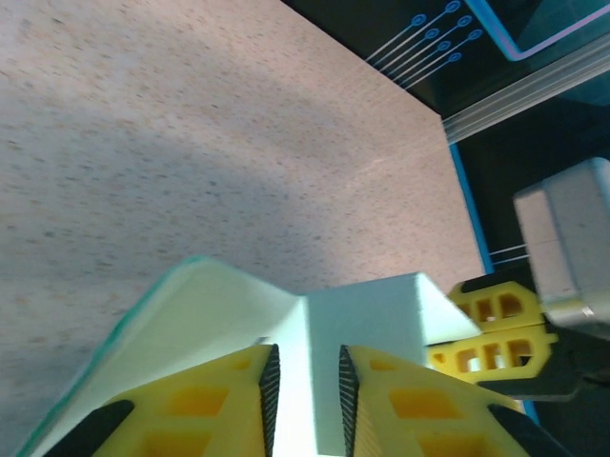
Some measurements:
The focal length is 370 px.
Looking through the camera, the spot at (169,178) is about 25 centimetres away.
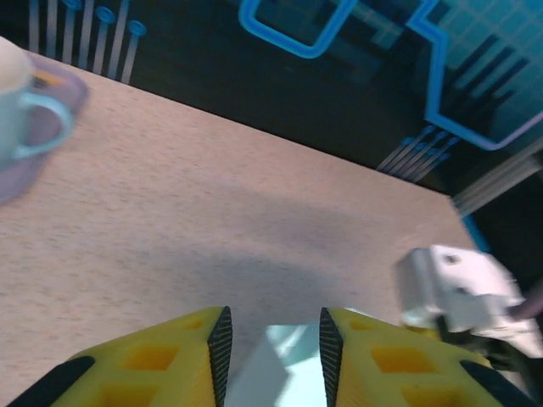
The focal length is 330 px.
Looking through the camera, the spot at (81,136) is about 38 centimetres away.
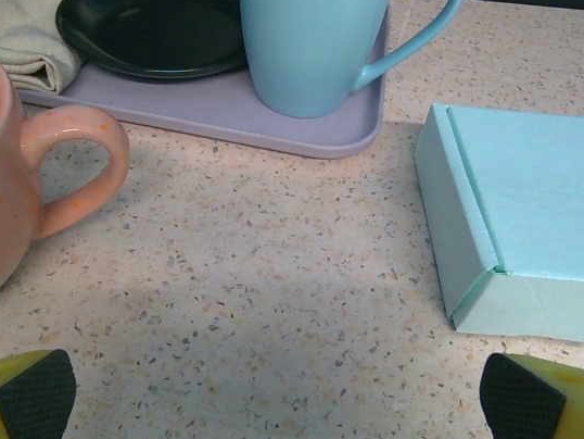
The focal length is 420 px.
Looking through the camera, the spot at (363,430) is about 16 centimetres away.
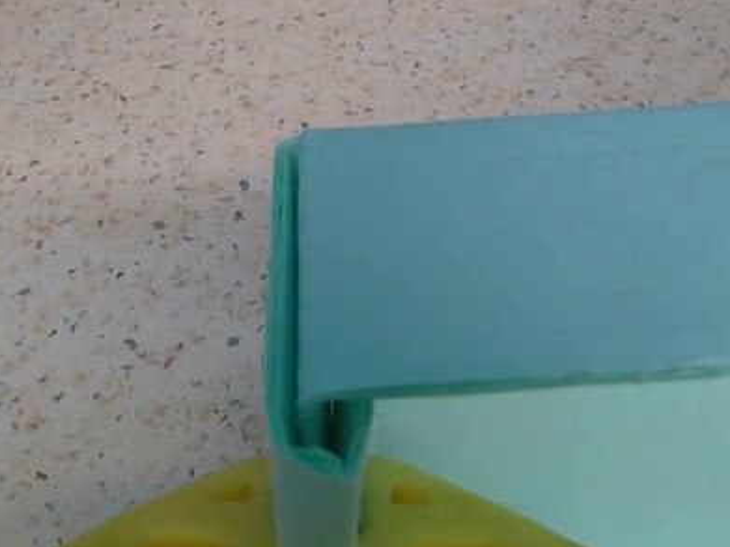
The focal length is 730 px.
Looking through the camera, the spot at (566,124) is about 7 centimetres away.
